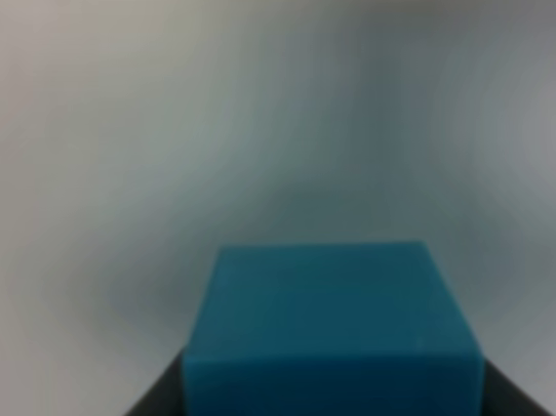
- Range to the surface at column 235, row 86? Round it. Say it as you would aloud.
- Eighteen centimetres
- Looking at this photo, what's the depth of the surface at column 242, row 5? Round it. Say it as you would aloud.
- Eighteen centimetres
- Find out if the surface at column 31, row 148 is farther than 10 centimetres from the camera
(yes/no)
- Yes
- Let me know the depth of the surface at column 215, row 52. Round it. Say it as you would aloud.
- Eighteen centimetres
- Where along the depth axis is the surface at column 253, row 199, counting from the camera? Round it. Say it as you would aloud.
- Twenty centimetres
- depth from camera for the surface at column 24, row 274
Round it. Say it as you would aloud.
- Twenty centimetres
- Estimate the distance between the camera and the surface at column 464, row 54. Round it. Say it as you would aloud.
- Nineteen centimetres
